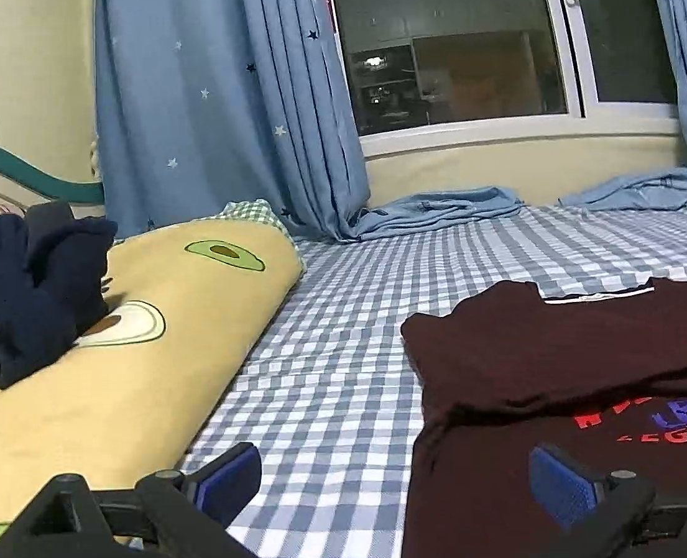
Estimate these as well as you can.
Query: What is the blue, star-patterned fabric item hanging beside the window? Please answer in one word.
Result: Curtain
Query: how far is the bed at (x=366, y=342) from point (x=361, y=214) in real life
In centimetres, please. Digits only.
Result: 89.9
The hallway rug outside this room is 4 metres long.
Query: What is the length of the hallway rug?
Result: The hallway rug is 4 metres long.
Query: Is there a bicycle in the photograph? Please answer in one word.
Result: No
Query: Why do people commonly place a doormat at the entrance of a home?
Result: A doormat allows people to wipe dirt and moisture from their shoes before entering.
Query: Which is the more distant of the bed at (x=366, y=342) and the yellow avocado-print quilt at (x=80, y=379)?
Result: bed
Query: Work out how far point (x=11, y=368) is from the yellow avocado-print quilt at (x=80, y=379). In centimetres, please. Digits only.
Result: 8.8
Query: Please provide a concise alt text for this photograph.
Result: A robotic gripper faces a dark maroon garment lying on a checked bedsheet in a room with a window.
